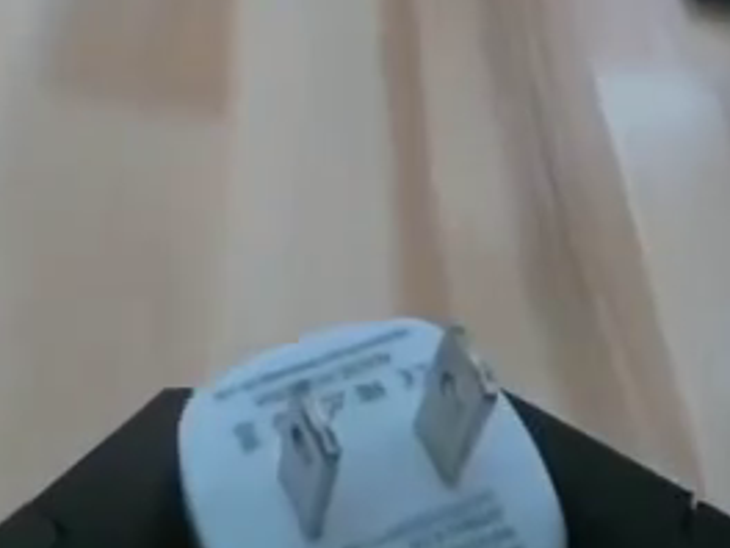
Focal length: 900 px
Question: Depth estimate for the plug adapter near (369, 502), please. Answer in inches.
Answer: ~2.9 in

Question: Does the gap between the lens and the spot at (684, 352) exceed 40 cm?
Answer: no

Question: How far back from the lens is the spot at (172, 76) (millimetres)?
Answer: ~190 mm

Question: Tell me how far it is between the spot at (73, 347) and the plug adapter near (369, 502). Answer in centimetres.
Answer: ~8.7 cm

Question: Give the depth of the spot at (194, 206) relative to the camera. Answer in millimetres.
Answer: ~171 mm

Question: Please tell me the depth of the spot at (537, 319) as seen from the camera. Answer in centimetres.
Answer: ~17.9 cm

